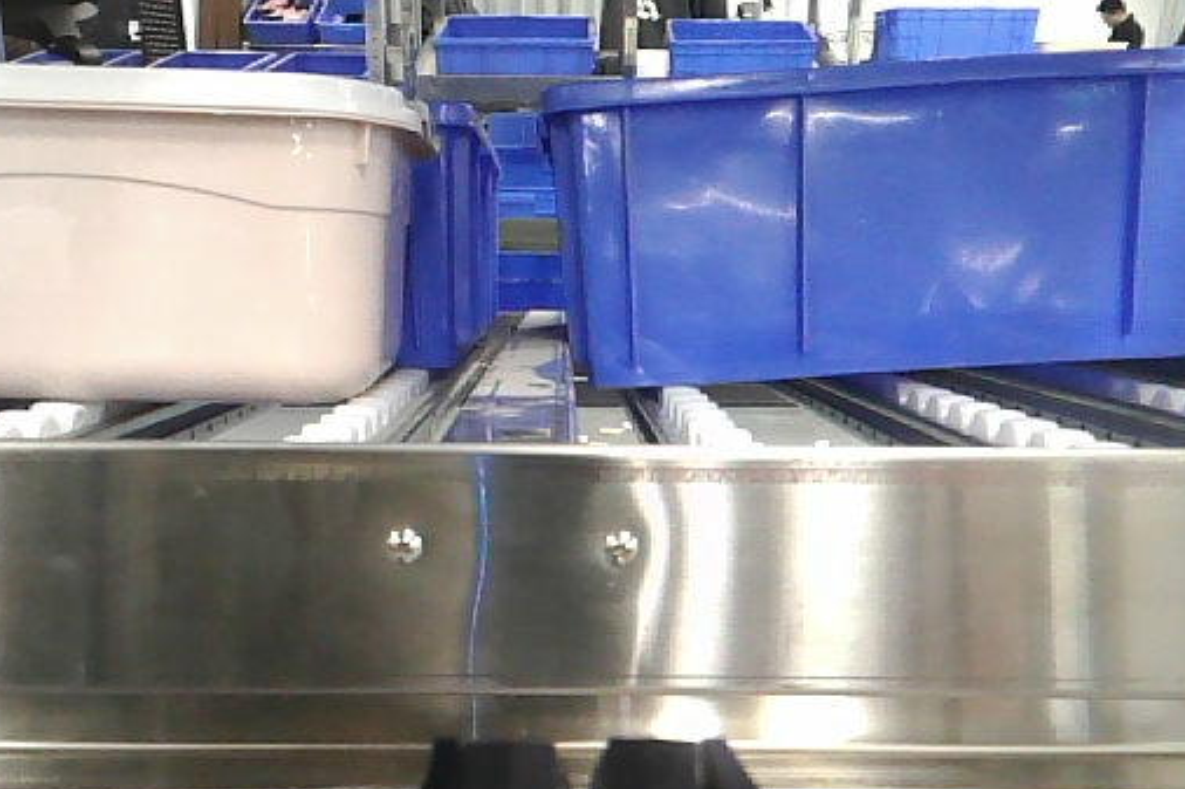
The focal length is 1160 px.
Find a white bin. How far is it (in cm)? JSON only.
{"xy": [113, 225], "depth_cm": 52.3}
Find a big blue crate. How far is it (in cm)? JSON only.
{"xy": [921, 214], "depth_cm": 65.6}
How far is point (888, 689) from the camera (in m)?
0.32
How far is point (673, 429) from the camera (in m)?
0.58
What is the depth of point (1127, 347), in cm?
67.7
